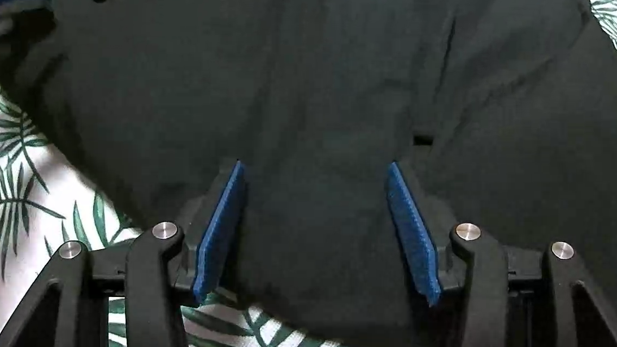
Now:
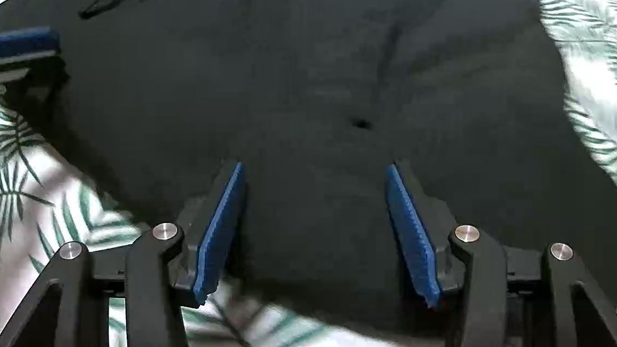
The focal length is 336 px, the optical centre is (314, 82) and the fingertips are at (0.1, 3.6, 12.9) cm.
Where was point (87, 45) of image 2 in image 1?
[98, 30]
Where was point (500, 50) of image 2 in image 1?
[543, 45]
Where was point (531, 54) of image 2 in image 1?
[576, 50]
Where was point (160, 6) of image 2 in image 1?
out of view
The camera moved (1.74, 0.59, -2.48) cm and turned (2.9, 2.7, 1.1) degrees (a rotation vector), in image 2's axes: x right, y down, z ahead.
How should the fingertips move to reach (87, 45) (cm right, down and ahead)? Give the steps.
Same point in image 1: (98, 30)
Lens distortion: too large to triangulate
Depth by eye ~ 17.6 cm
Right of the camera ~ -14.3 cm
Down from the camera ~ -2.3 cm
Offset = (right, down, depth) - fingertips = (-14.3, -2.3, 17.6) - (0.1, 3.6, 12.9) = (-14.4, -5.9, 4.7) cm
Is that point where the fingertips would close? no
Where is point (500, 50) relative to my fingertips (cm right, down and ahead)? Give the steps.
Same point in image 1: (543, 45)
Lens distortion: too large to triangulate
Depth by eye ~ 18.3 cm
Right of the camera ~ 11.4 cm
Down from the camera ~ -1.9 cm
Offset = (right, down, depth) - fingertips = (11.4, -1.9, 18.3) - (0.1, 3.6, 12.9) = (11.3, -5.5, 5.4) cm
Is that point where the fingertips would close? no
